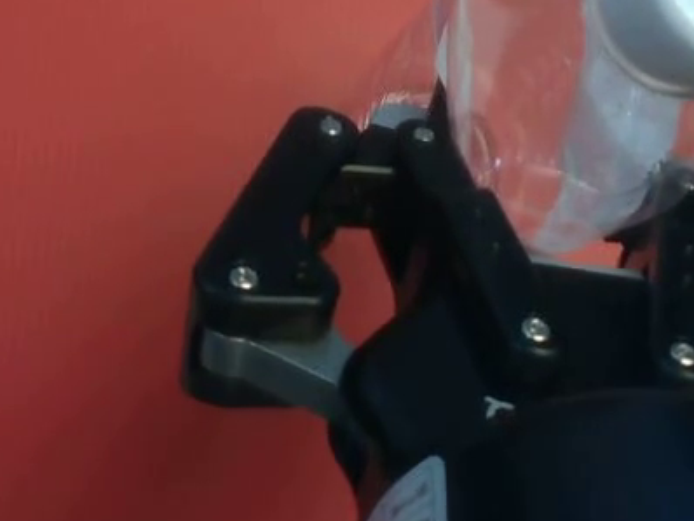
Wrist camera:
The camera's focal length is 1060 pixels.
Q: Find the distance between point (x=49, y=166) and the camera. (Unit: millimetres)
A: 355 mm
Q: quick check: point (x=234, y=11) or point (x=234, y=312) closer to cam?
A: point (x=234, y=312)
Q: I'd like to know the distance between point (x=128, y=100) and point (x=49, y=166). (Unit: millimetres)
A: 34 mm
